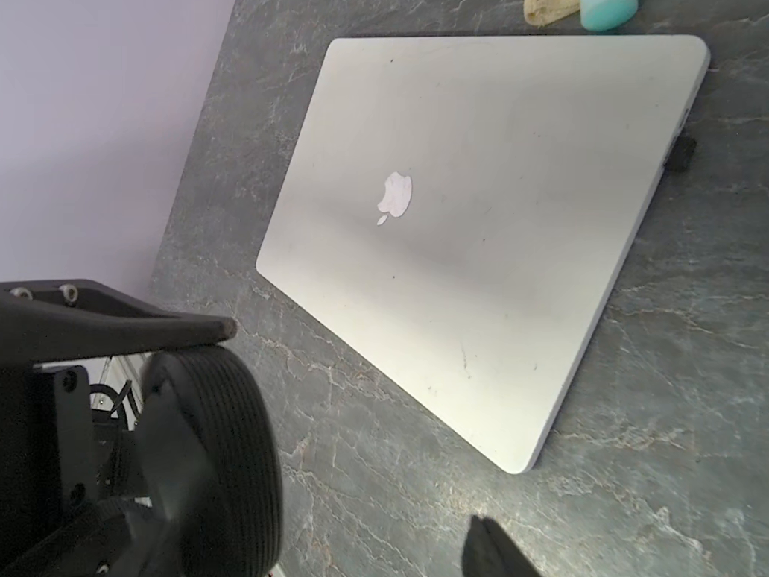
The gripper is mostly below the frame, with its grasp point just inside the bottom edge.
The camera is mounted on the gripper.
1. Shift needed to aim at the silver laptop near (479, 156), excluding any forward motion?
0.096 m to the right, 0.008 m up
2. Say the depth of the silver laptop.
0.304 m
